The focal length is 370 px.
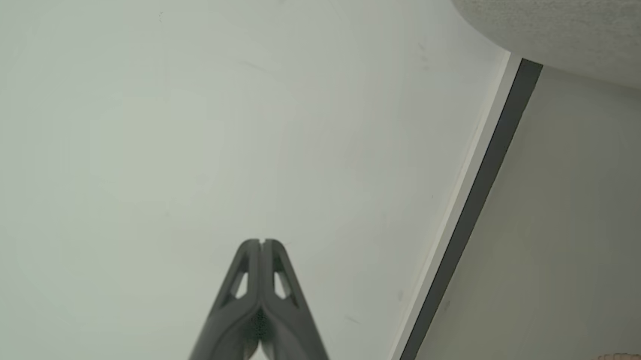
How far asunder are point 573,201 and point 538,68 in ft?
0.74

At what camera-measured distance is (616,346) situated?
0.49m

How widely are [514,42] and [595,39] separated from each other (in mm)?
94

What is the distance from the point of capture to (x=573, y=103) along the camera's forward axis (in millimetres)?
614

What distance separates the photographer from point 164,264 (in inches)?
27.18

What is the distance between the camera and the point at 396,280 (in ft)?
2.68

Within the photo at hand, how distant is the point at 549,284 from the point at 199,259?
610 millimetres

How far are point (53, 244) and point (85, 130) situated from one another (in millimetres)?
248

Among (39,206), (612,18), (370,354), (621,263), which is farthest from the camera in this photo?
(370,354)

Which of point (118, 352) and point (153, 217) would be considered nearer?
point (153, 217)

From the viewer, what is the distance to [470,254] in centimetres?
79.1

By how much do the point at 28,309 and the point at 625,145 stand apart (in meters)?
1.07

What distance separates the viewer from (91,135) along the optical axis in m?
0.57

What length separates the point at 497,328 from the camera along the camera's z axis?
0.69m

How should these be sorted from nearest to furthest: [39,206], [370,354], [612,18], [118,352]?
[612,18] < [39,206] < [118,352] < [370,354]

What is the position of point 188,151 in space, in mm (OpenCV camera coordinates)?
(-225, -51, 612)

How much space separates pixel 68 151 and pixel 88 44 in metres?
0.18

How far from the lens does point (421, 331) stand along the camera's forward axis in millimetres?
886

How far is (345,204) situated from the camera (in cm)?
71.3

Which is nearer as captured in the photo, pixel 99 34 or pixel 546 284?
pixel 99 34

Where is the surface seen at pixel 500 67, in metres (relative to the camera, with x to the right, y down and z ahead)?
(0.289, -0.180, 0.665)

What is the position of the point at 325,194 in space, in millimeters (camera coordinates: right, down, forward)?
(7, 28, 697)

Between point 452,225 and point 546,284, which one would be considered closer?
point 546,284
